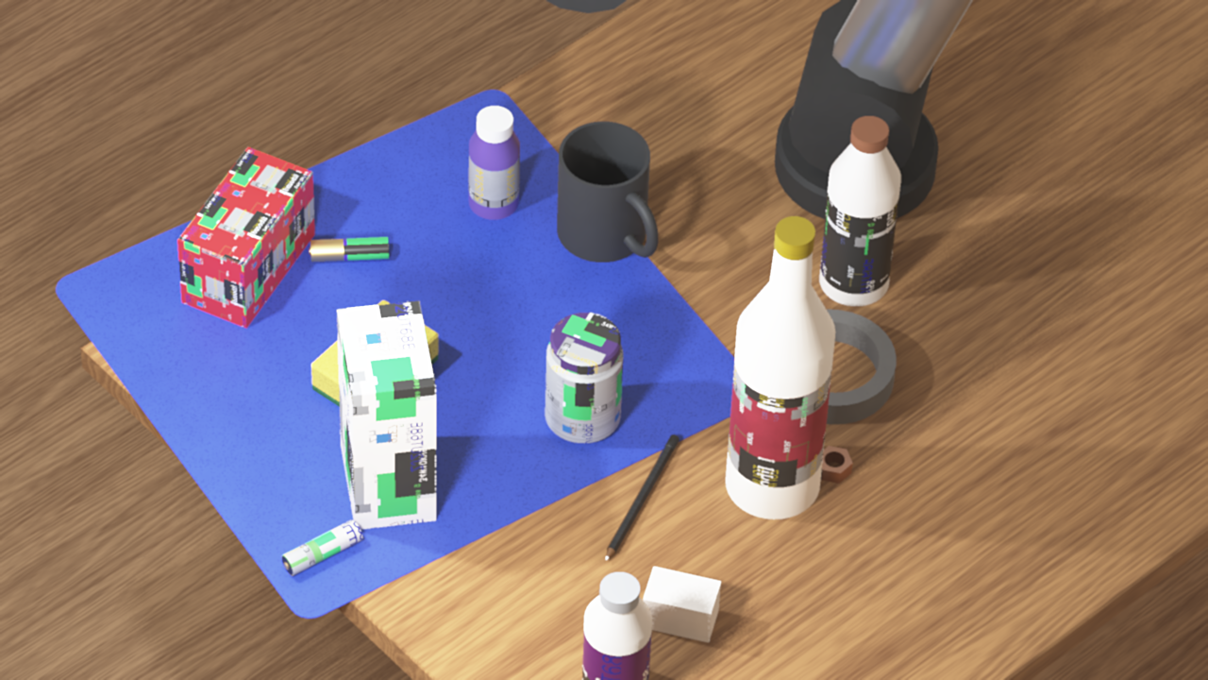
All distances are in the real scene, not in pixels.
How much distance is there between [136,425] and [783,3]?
944 mm

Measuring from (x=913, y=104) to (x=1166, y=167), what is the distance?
10.47 inches

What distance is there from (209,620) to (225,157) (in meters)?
0.621

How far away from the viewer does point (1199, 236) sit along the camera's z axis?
3773 millimetres

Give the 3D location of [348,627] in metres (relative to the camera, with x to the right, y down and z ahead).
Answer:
(-0.250, 0.282, 4.366)

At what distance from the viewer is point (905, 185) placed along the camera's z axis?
375.4cm

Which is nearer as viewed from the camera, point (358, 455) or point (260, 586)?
point (358, 455)

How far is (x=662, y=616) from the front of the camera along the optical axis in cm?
346.8

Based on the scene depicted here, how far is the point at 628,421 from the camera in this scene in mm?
3621

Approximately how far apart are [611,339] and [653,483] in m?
0.123

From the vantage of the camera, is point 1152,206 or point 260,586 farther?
point 260,586

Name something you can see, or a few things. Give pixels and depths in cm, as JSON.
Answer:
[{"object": "box", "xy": [387, 414], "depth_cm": 343.7}, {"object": "bottle", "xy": [861, 217], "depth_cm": 362.8}]

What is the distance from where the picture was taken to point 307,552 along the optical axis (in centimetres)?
350.1

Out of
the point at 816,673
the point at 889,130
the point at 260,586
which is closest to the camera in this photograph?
the point at 816,673

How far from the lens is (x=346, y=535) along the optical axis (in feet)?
11.532

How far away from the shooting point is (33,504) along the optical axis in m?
4.455

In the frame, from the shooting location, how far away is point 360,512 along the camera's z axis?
352.3 cm

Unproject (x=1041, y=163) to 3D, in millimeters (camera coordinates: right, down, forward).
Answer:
(375, -151, 3823)
